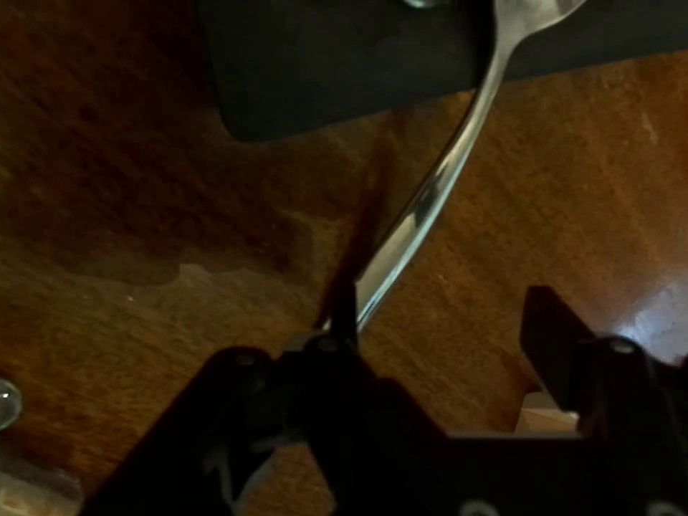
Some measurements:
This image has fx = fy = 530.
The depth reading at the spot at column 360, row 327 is 20 cm.
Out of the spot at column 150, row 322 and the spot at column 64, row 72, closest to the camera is the spot at column 64, row 72.
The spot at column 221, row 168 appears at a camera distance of 16 cm.
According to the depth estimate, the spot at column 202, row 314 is 18 cm from the camera.
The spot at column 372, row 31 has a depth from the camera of 15 cm.
